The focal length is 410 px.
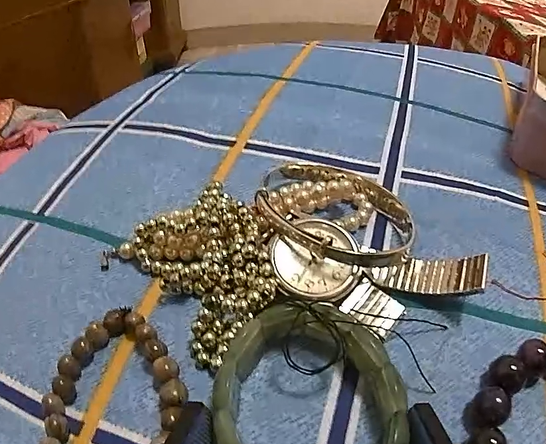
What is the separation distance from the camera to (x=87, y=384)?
0.401ft

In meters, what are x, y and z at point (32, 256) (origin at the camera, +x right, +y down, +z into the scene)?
(-0.107, 0.010, 0.160)

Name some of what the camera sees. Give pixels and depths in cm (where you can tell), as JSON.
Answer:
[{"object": "grey bead bracelet", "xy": [109, 393]}, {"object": "green jade bangle", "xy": [310, 414]}, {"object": "floor", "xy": [213, 51]}, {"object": "blue checked cloth", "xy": [341, 134], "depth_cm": 22.0}, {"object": "gold bead necklace", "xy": [202, 260]}, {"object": "brown cabinet", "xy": [36, 14], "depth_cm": 79.8}]

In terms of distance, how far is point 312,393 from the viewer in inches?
4.71

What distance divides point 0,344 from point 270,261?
11.2 cm

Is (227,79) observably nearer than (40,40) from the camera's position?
Yes

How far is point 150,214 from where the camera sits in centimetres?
17.8

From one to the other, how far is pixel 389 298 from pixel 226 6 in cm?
213.2

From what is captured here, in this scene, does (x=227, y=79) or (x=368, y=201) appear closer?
(x=368, y=201)

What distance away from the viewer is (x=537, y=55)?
0.223 meters

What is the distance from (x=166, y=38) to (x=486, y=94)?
1.698 m

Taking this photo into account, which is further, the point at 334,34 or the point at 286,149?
the point at 334,34

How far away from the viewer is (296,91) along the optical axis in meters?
0.253

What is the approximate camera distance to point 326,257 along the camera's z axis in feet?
0.487

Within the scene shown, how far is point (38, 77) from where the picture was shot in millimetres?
918

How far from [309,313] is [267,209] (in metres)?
0.047

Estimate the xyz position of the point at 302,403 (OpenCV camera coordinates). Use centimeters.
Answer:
(0.9, 5.6, 11.7)

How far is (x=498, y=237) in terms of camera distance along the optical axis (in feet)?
0.547
